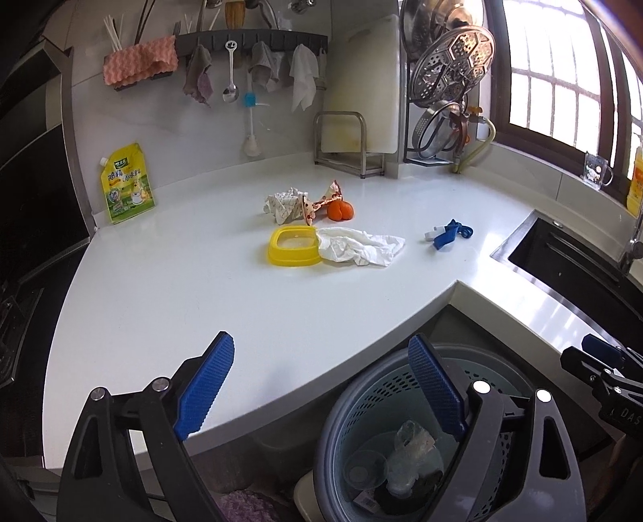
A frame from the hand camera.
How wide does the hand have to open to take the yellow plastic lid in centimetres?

5.7

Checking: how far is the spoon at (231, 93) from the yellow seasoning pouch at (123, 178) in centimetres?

33.1

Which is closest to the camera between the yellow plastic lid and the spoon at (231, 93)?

yellow plastic lid

